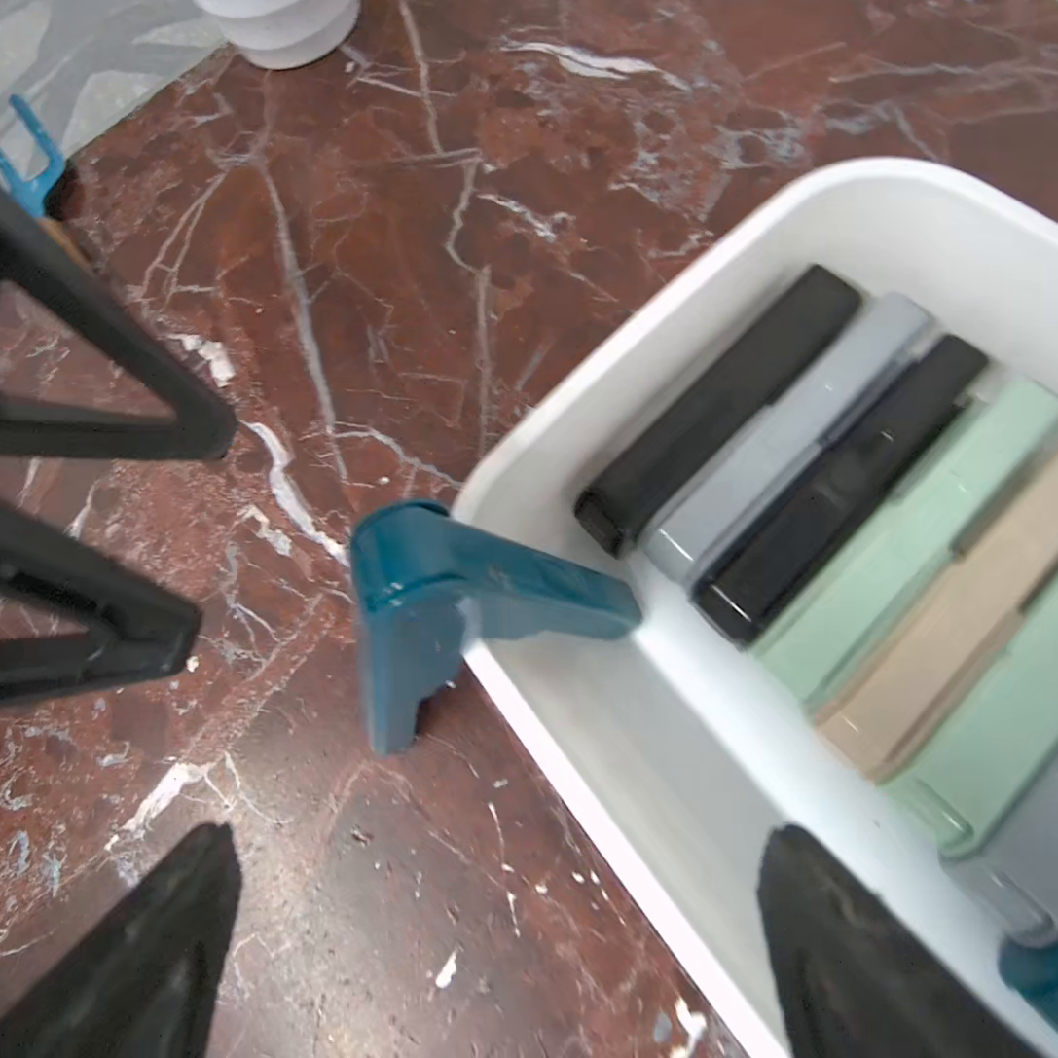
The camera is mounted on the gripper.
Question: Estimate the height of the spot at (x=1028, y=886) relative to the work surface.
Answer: 3.3 cm.

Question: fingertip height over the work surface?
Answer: 18.0 cm.

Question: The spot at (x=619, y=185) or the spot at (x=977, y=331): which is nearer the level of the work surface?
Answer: The spot at (x=619, y=185).

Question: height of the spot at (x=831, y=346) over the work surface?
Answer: 3.3 cm.

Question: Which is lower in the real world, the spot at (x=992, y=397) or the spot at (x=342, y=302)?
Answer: The spot at (x=342, y=302).

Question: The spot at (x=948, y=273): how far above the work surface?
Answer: 4.4 cm.

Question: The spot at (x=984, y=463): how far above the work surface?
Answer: 3.7 cm.

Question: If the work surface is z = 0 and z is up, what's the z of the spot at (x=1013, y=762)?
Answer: 3.4 cm.

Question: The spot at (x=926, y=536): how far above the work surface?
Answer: 3.5 cm.

